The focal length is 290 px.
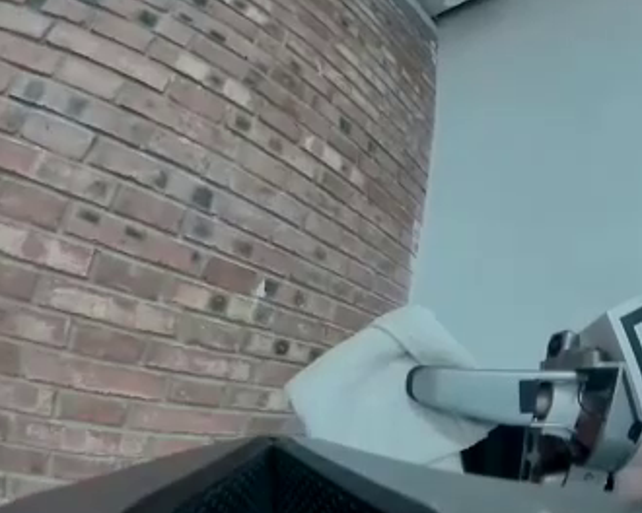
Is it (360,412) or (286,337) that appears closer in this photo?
(360,412)

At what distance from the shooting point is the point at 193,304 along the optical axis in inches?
18.91

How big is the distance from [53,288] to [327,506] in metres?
0.474

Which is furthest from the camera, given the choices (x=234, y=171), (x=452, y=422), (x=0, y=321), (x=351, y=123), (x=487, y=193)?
(x=487, y=193)

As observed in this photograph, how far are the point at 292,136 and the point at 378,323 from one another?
1.813 feet

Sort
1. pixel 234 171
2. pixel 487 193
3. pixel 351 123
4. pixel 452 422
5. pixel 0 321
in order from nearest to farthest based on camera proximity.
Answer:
pixel 452 422
pixel 0 321
pixel 234 171
pixel 351 123
pixel 487 193

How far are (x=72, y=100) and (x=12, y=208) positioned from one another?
0.200m

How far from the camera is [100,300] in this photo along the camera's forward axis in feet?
1.220

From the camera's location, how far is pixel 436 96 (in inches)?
45.44

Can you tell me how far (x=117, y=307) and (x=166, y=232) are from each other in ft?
0.496

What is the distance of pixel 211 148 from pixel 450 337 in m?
0.501

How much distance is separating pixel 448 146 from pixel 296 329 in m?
0.870

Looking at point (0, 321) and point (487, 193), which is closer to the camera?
point (0, 321)

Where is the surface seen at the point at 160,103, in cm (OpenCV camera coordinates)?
(-27.1, -28.1, 44.8)

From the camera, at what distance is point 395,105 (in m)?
0.938

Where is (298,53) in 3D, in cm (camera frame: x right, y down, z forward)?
(-4.0, -50.8, 66.9)

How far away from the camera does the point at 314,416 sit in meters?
0.166

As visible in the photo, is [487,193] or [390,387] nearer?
[390,387]

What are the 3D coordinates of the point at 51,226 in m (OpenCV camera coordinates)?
(-0.394, -0.058, 0.327)

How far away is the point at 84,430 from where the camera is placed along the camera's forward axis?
1.077ft

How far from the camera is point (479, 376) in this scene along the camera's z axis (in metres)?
0.165

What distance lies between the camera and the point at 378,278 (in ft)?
2.755

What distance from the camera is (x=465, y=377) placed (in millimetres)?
168
